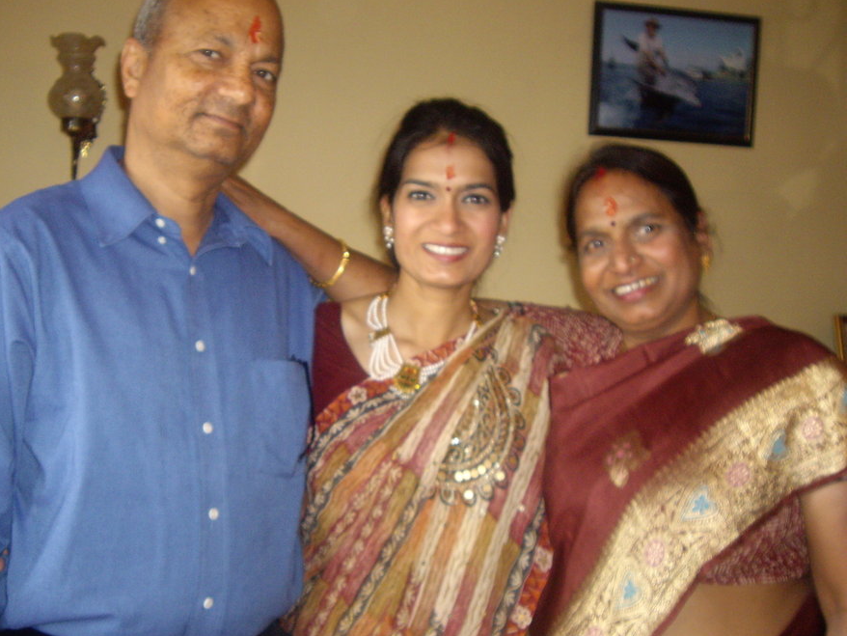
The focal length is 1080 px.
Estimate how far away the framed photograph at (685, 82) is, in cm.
233.0
